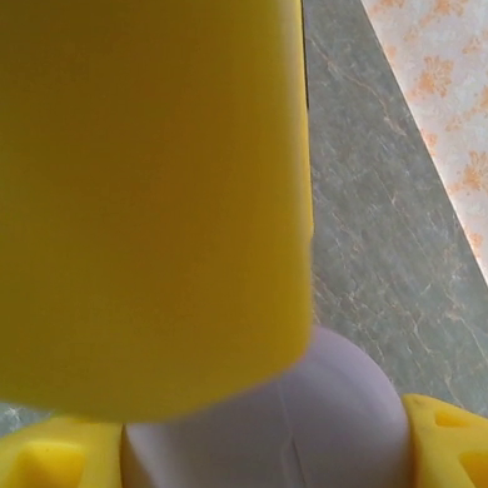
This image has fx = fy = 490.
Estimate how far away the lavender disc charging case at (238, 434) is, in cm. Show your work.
Real span ≈ 4.4 cm
Edges: (125, 434), (409, 434)
Apparent span = 409 − 125 = 284 px
Depth = focal length × real span / apparent span = 490 × 4.4 / 284 = 7.6 cm
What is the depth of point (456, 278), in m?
0.546
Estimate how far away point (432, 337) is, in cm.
48.8
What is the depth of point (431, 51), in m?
0.630
